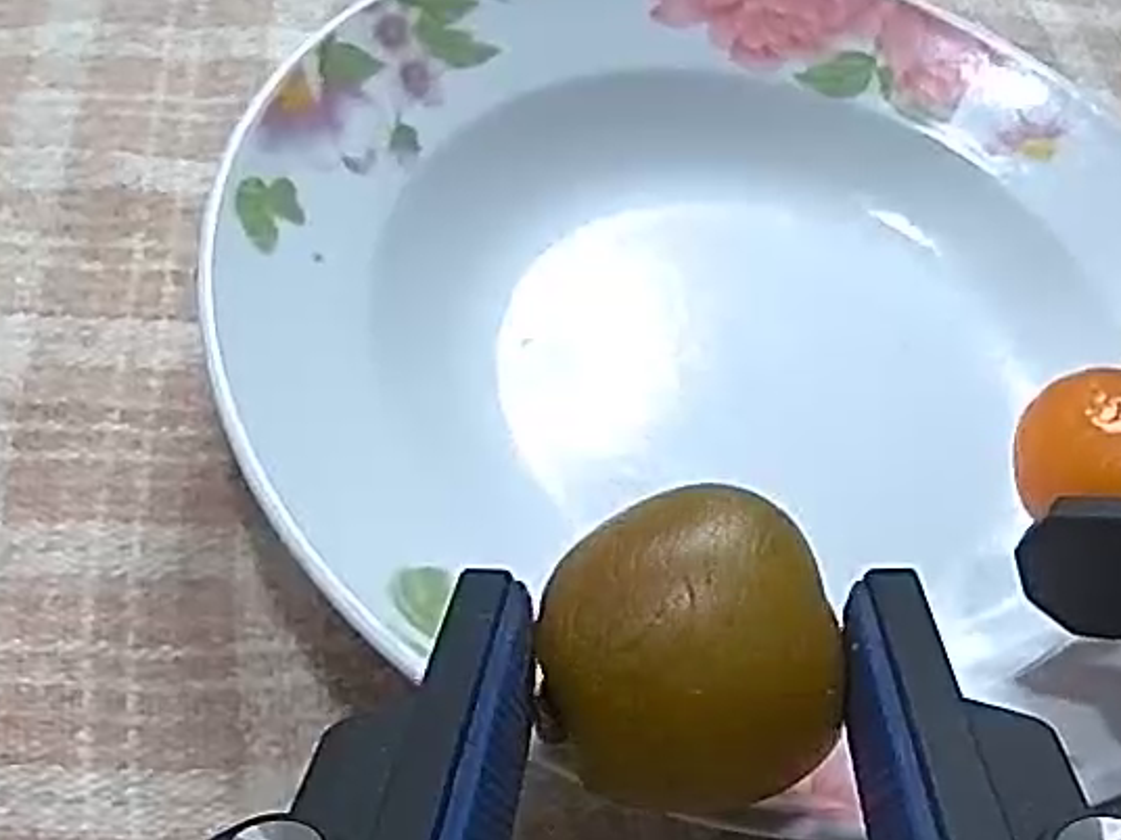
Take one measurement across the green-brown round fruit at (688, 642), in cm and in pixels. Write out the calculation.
True size ≈ 3.1 cm
Endpoints: (678, 490), (700, 811)
Size in pixels = √((700 - 678)² + (811 - 490)²) = 322 px
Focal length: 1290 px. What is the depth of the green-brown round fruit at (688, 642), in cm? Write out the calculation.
Distance = focal length × true size / size in pixels = 1290 × 3.1 / 322 = 12.4 cm
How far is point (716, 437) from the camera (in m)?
0.20
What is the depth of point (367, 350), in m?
0.18
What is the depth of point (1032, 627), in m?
0.18
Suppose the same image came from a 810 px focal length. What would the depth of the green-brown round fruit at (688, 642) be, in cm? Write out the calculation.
Distance = focal length × true size / size in pixels = 810 × 3.1 / 322 = 7.8 cm
